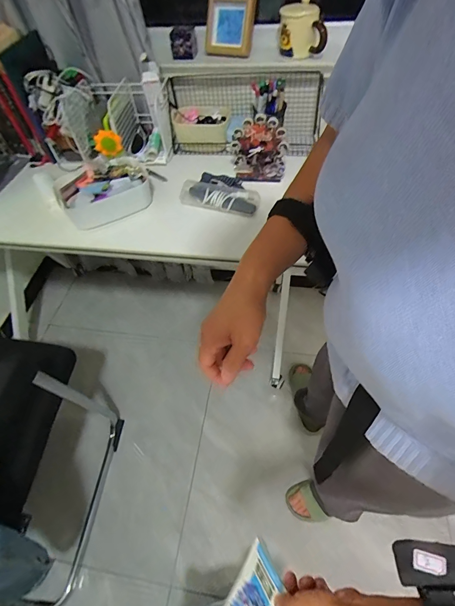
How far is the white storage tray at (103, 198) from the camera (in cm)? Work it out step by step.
Endpoints: (62, 209), (147, 173)
Real span ≈ 21.8 cm
Apparent span = √((147 − 62)² + (209 − 173)²) = 92 px
Focal length ≈ 330 px
Depth = focal length × real span / apparent span = 330 × 21.8 / 92 = 78.2 cm
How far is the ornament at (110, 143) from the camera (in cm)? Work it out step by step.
Endpoints: (94, 143), (122, 143)
Real span ≈ 6.8 cm
Apparent span = 122 − 94 = 28 px
Depth = focal length × real span / apparent span = 330 × 6.8 / 28 = 80.1 cm
